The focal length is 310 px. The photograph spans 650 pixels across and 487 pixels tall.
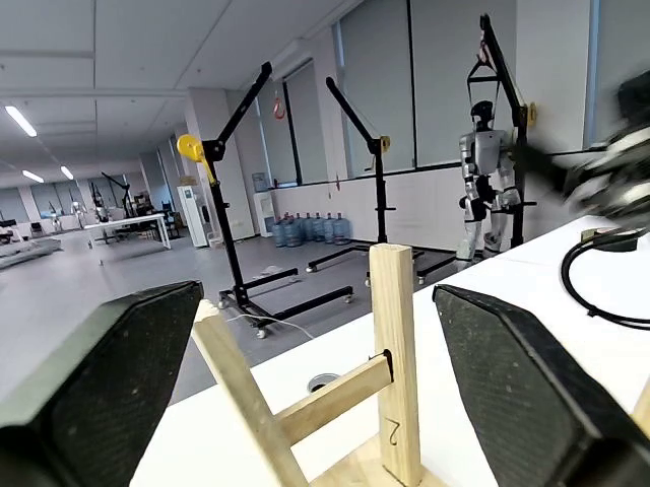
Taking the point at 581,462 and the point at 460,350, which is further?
the point at 460,350

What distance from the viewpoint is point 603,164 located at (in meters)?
0.20

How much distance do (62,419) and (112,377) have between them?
1.2 centimetres

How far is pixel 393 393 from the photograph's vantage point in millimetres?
243

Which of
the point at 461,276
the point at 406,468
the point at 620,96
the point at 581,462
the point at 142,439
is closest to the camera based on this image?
the point at 581,462

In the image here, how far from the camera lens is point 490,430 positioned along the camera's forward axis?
0.228 ft

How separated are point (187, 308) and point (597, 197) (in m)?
0.24

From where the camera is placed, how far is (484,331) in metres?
0.07

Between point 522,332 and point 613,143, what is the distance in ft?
0.70

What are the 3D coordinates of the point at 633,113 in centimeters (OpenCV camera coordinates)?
(19.6, -9.7, 19.2)

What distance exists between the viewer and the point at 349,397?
0.720 ft

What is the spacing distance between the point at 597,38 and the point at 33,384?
2.83 m

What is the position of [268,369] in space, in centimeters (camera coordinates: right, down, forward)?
(-9.5, 17.6, 52.2)

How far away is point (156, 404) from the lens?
0.07 metres

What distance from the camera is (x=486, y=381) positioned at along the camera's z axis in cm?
7.1

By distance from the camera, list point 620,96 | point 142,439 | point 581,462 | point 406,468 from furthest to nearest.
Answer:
1. point 406,468
2. point 620,96
3. point 142,439
4. point 581,462

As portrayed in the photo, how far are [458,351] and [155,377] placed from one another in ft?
0.26

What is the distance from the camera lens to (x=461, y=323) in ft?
0.27

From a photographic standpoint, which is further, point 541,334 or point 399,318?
point 399,318

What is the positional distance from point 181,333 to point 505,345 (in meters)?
0.08

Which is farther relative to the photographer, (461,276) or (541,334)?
(461,276)

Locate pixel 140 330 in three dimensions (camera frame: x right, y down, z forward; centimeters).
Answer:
(-4.1, 1.4, 6.8)

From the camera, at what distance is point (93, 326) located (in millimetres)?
62
